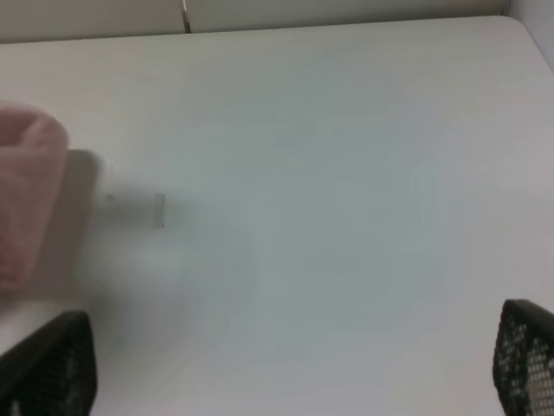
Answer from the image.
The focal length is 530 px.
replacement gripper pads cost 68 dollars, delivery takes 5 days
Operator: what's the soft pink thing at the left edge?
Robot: a piece of cloth, maybe a towel
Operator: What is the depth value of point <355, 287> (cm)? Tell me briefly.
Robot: Somewhere near 43.4 cm.
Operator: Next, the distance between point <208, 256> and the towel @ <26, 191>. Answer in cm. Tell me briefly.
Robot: Looks like 15.6 cm.
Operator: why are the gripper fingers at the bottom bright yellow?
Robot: they aren't yellow, they're black
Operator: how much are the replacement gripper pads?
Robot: 68 dollars
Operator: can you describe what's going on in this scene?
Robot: a mostly bare, pale white surface fills the view, with a soft pink cloth partly visible at the left edge. there's a small pale strip on the surface near the cloth, and dark textured gripper fingers poke in at the bottom corners.
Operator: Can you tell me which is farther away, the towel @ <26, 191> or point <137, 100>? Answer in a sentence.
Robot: I think point <137, 100>.
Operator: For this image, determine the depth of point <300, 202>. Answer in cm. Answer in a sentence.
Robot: Point <300, 202> sits about 49.3 cm away.
